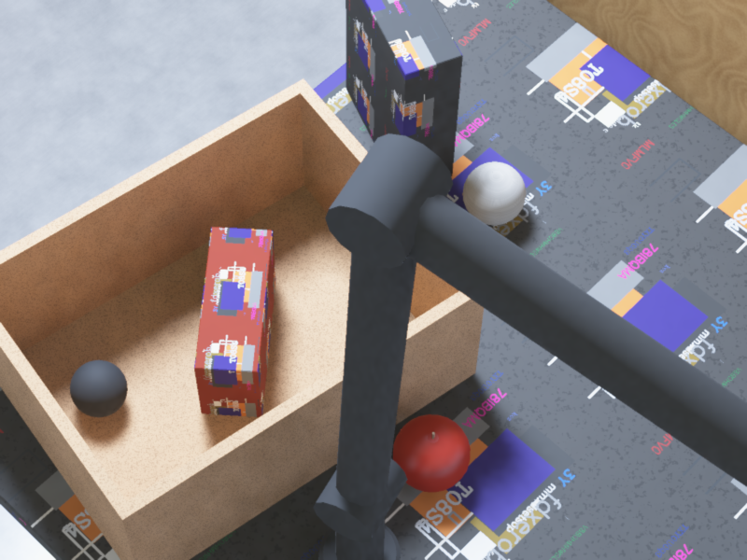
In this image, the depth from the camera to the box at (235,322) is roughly one hundred seventy-five centimetres.
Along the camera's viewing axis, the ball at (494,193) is one hundred eighty-seven centimetres out.
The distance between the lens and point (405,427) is one hundred seventy-four centimetres.
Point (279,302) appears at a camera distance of one hundred eighty-seven centimetres.
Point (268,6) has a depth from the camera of three hundred fifteen centimetres.
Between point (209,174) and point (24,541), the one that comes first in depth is point (209,174).
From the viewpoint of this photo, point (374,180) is one hundred thirteen centimetres away.
